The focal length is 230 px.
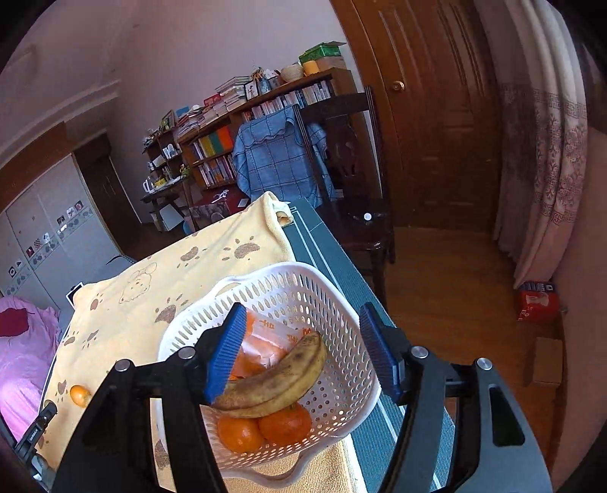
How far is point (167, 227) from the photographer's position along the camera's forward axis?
2.885m

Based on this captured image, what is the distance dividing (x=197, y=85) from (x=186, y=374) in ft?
7.652

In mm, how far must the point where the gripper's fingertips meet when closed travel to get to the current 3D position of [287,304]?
100

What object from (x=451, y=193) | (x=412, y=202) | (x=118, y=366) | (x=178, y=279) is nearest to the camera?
(x=118, y=366)

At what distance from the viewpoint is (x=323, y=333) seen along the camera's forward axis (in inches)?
7.89

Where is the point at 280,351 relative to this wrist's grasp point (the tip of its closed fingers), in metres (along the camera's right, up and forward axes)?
(-0.018, -0.046, 0.045)

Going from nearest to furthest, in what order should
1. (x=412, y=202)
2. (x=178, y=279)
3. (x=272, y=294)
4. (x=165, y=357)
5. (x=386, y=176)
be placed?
1. (x=165, y=357)
2. (x=272, y=294)
3. (x=178, y=279)
4. (x=386, y=176)
5. (x=412, y=202)

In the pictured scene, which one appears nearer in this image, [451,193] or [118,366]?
[118,366]

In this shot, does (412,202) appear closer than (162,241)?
Yes

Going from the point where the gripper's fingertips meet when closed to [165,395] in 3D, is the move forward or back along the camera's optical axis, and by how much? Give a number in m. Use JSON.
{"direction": "back", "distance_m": 0.079}

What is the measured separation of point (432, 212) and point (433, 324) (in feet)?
2.549

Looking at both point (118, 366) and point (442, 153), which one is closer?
point (118, 366)

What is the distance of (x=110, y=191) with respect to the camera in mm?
3915

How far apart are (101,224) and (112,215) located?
1813 mm

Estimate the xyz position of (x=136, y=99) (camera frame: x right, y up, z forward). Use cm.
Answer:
(-230.1, 209.2, 213.7)

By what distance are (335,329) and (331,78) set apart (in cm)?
125.1

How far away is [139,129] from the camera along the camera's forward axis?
2497 mm

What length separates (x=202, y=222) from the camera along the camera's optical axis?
1.795 metres

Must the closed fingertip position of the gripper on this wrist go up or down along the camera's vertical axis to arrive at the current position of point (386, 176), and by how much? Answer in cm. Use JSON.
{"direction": "up", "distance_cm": 38.0}

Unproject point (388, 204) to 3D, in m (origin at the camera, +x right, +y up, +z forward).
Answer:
(0.403, 0.204, 1.014)

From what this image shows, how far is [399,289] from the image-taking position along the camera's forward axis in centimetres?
109.3

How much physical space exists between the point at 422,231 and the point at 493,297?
2.215ft

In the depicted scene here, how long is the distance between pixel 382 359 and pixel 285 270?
0.144 m

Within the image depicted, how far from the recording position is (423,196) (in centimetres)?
129.8

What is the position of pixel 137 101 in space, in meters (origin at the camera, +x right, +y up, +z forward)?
(-2.257, 2.034, 2.147)

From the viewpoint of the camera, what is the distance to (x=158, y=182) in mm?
2122

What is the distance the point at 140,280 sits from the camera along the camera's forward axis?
1.371 feet
